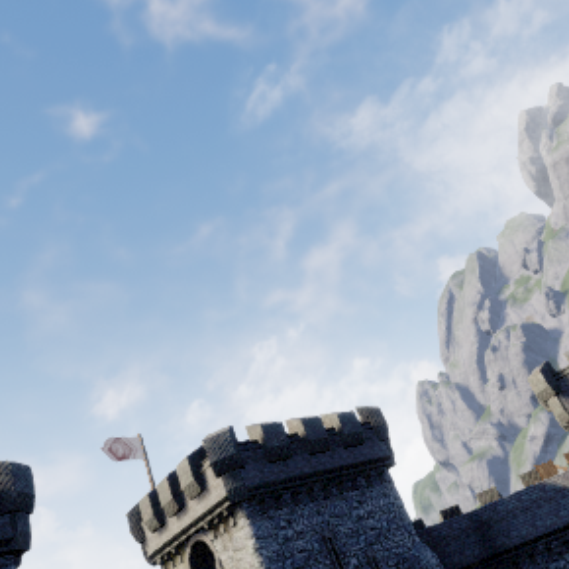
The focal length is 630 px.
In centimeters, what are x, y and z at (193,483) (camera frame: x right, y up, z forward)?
(-444, -970, 2975)

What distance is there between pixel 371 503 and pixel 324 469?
339cm

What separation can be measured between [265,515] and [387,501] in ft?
25.4

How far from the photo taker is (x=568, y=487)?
3519cm

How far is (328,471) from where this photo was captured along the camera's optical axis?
1235 inches

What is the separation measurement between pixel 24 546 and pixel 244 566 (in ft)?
33.3

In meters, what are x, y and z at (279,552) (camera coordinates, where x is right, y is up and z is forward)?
(-0.26, -12.10, 27.67)

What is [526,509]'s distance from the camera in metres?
35.7

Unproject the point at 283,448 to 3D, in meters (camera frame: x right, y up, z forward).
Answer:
(-0.09, -8.04, 30.11)

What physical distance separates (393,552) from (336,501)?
12.6 feet

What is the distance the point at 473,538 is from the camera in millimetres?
35731

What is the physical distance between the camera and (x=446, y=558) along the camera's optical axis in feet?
113

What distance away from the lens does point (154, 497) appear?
33395 mm

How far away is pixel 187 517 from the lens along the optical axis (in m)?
31.0

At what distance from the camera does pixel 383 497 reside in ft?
108

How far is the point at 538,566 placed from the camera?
1377 inches

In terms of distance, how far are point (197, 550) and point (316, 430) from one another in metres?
8.83
